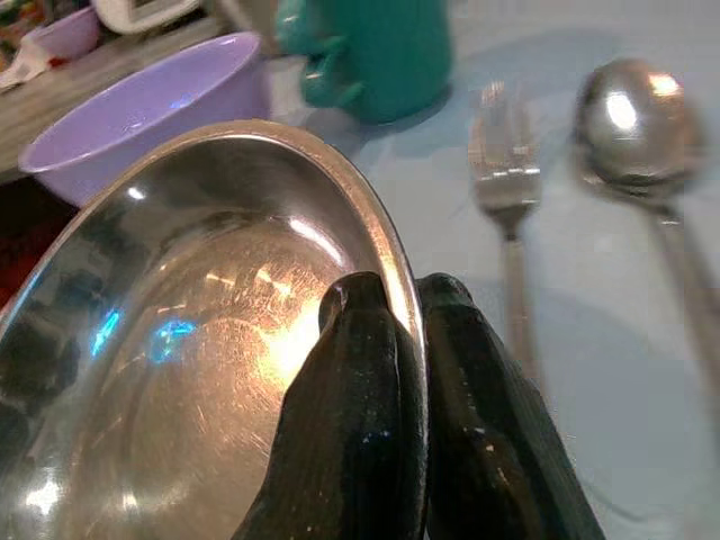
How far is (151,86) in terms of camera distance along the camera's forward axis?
0.283m

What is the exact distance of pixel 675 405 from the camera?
0.343 ft

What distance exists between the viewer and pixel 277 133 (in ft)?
0.373

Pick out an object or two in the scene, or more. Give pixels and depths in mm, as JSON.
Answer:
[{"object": "spoon", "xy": [626, 109], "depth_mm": 151}, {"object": "fork", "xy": [504, 190], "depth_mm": 161}]

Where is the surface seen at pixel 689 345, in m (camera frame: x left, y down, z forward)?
(-0.082, 0.021, 0.112)

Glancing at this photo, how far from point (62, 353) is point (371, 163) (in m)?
0.151

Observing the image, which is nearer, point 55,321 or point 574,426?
point 574,426

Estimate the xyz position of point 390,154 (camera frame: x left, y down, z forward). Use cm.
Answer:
(-1.5, -5.3, 22.1)

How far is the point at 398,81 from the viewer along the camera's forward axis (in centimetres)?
21.4

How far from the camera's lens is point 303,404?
0.207ft

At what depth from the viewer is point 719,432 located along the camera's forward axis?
0.099m

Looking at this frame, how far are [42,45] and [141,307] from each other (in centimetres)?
97.5

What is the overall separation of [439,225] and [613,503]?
10.2cm

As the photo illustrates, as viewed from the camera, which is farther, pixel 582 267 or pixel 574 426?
pixel 582 267

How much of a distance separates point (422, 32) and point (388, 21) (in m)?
0.019

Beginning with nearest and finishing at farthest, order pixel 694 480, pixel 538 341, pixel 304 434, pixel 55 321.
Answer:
pixel 304 434 < pixel 694 480 < pixel 538 341 < pixel 55 321

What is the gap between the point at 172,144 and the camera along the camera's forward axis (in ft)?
0.446

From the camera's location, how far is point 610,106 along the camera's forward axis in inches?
6.15
